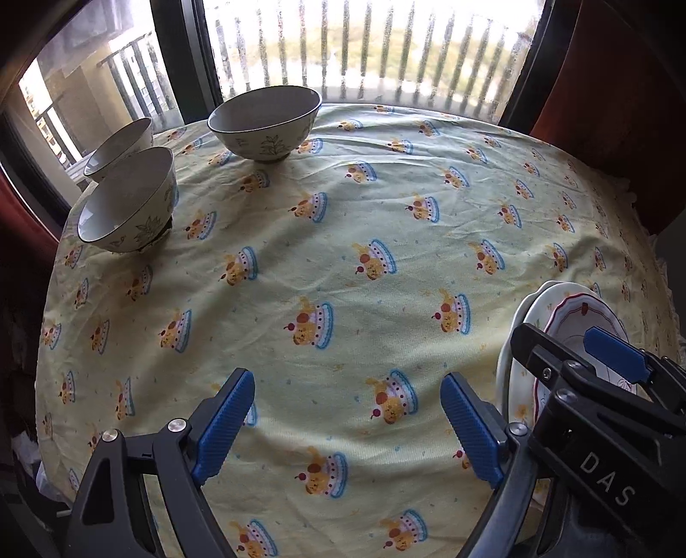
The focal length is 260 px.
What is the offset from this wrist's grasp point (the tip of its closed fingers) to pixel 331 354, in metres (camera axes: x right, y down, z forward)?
(-0.010, 0.005, 0.062)

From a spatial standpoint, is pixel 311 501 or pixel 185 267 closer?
pixel 311 501

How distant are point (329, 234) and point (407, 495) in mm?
227

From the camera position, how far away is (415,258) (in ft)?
0.749

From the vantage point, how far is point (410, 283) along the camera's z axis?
0.218m

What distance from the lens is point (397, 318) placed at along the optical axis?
0.205 metres

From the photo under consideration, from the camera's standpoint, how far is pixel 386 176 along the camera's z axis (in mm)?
269

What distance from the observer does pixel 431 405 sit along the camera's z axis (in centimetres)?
17.9

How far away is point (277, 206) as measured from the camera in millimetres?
243

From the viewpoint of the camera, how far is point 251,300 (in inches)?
8.01

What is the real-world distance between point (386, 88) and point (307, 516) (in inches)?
29.53

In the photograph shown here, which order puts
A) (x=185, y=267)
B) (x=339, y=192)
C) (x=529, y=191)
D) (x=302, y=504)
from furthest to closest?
(x=529, y=191)
(x=339, y=192)
(x=185, y=267)
(x=302, y=504)

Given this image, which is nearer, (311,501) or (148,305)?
(311,501)

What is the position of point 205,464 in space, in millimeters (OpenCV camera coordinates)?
(-44, 51, 62)

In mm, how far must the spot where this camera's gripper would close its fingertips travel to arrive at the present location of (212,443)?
76

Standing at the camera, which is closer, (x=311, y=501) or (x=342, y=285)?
(x=311, y=501)

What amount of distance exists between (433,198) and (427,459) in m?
0.249

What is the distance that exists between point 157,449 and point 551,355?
151 millimetres

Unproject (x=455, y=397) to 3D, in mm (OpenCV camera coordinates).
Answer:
(47, 41, 100)

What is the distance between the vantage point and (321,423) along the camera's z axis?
17.3 centimetres

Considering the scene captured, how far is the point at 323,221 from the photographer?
0.238 meters

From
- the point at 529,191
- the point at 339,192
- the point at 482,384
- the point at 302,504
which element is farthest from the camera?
the point at 529,191

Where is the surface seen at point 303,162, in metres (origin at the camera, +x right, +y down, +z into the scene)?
(-0.049, -0.160, 0.275)

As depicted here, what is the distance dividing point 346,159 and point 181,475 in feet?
1.036

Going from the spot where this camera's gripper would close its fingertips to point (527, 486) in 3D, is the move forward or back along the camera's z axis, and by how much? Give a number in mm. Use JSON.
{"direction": "back", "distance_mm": 85}

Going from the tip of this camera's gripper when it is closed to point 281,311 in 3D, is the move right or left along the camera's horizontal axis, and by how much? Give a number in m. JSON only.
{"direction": "left", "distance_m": 0.050}

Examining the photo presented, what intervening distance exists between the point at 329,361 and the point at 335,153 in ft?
0.783
